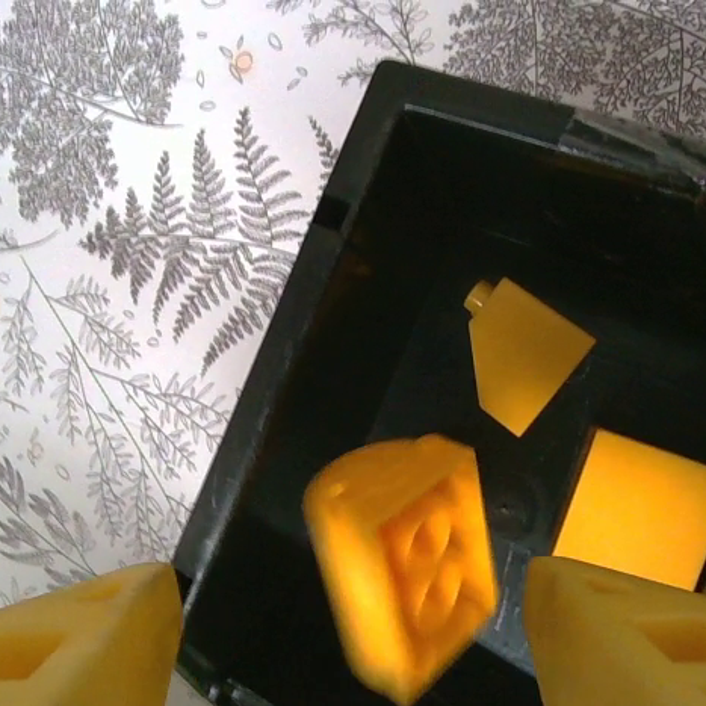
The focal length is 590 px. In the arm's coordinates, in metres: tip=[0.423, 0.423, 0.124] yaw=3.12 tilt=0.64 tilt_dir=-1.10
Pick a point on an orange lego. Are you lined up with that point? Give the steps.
Orange lego: at (395, 510)
Going straight down, the gripper lands at: (408, 544)
Error right in the picture ≈ -0.003 m
Error up in the picture ≈ 0.007 m
Picture right, in the arm's axes = (cos(yaw), sin(yaw)) = (cos(3.12), sin(3.12)) = (-1.000, 0.022)
Picture up, in the arm's axes = (-sin(yaw), cos(yaw)) = (-0.022, -1.000)
Move = error right × picture right + error up × picture up = -0.003 × (-1.000, 0.022) + 0.007 × (-0.022, -1.000) = (0.003, -0.007) m
New position = tip + move = (0.423, 0.423) + (0.003, -0.007) = (0.426, 0.416) m
Distance to move = √(0.003² + (-0.007)²) = 0.008 m
Lined up (within 0.02 m)? 0.008 < 0.02, so yes
